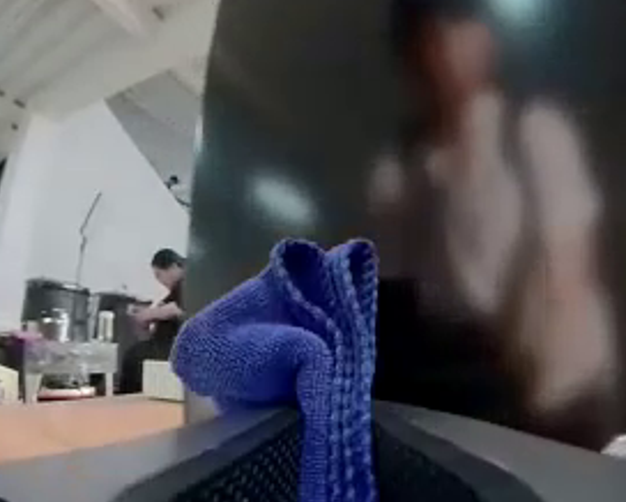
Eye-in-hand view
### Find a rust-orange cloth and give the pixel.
Not found

### Give a pixel on any cloth, and its distance along the optical axis in meters.
column 314, row 445, 0.093 m

